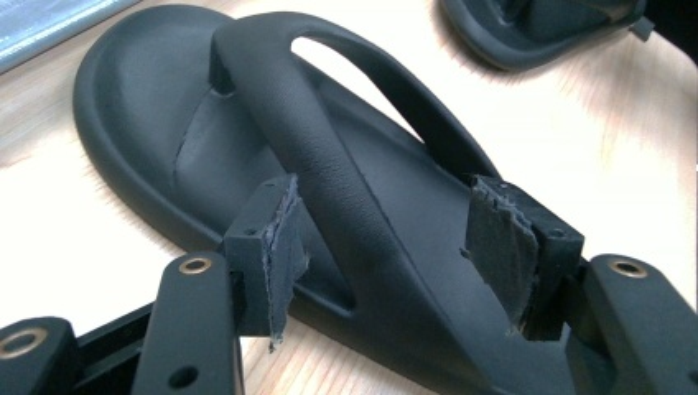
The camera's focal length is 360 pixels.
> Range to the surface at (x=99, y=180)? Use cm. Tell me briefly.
About 15.4cm from the camera.
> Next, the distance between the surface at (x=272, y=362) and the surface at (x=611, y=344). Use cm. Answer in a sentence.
My estimate is 12.2cm.
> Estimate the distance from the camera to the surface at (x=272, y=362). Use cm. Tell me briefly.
Depth: 14.4cm.
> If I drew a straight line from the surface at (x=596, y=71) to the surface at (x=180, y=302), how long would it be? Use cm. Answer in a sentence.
It's about 39.2cm.
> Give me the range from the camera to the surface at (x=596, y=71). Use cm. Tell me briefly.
Roughly 32.5cm from the viewpoint.
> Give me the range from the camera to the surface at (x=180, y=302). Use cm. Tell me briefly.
Close to 6.0cm.
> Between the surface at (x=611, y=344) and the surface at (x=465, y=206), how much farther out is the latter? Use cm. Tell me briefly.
By about 12.9cm.
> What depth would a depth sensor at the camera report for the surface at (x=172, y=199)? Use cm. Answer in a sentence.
The depth is 14.3cm.
